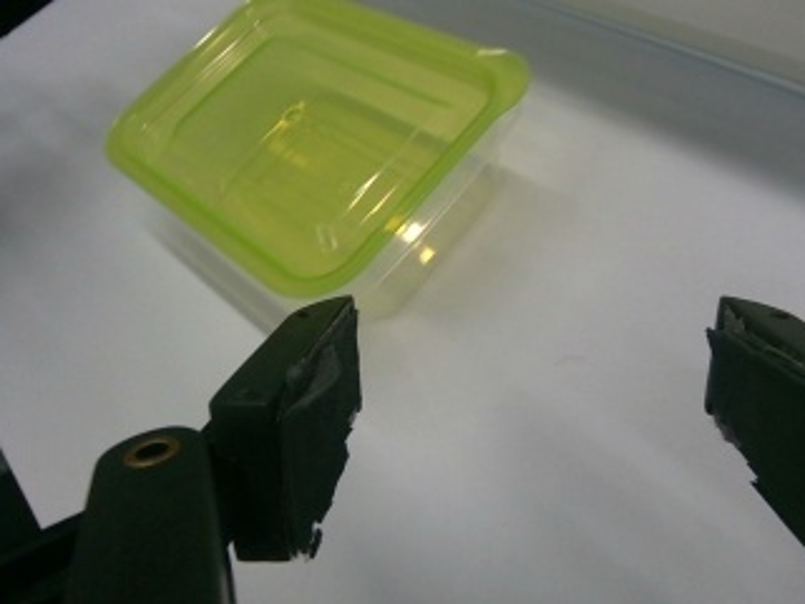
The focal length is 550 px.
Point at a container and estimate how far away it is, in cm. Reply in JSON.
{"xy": [308, 139], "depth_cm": 21.3}
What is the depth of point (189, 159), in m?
0.215
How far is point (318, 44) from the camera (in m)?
0.226
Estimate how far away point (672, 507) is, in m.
0.160
